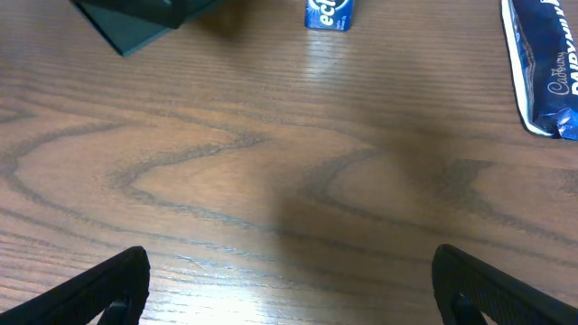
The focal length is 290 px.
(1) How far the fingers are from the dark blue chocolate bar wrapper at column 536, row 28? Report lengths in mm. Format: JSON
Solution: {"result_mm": 256}
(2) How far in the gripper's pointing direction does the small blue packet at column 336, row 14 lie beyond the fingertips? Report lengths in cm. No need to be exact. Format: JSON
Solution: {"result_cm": 19}
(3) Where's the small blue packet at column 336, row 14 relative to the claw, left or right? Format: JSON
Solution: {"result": "right"}
